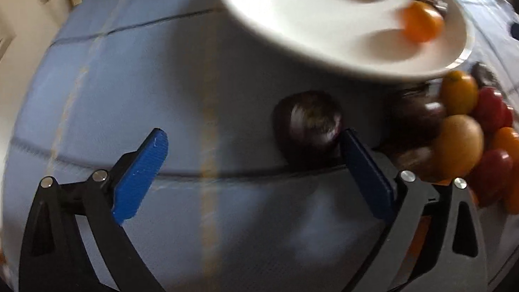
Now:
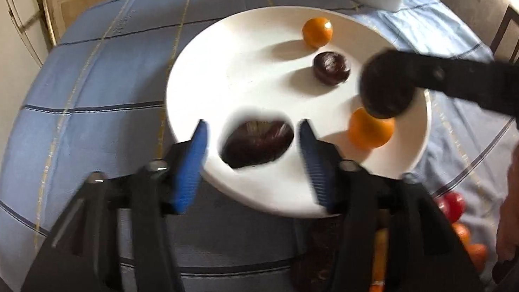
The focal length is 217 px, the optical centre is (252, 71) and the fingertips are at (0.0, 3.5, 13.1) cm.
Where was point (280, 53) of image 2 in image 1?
out of view
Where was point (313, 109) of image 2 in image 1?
[363, 12]
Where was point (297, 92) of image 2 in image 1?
out of view
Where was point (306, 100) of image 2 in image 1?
[355, 6]
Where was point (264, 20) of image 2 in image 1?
out of view
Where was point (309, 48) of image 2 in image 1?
out of view
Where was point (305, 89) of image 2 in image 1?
out of view
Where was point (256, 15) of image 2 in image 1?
out of view
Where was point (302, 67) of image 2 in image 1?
out of view
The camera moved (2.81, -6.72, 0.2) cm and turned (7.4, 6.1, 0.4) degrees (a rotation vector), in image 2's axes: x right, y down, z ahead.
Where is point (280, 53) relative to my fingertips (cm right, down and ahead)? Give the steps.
Same point in image 1: out of view, so can't triangulate
Estimated depth ≈ 25.7 cm
Right of the camera = (x - centre x) · depth / focal length = (280 - 252) · 25.7 / 217 = 3.3 cm
Down from the camera = (y - centre y) · depth / focal length = (53 - 71) · 25.7 / 217 = -2.1 cm
From the fingertips = (right, down, depth) - fingertips = (3.3, -2.1, 25.7) - (0.0, 3.5, 13.1) = (3.3, -5.6, 12.6) cm
Would the fingertips close on that exact spot? no
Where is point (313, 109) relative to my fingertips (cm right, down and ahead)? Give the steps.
Same point in image 1: (363, 12)
Lens distortion: too large to triangulate
Estimated depth ≈ 19.7 cm
Right of the camera ≈ 5.7 cm
Down from the camera ≈ 3.6 cm
From the fingertips = (right, down, depth) - fingertips = (5.7, 3.6, 19.7) - (0.0, 3.5, 13.1) = (5.7, 0.1, 6.6) cm
Would the fingertips close on that exact spot? no
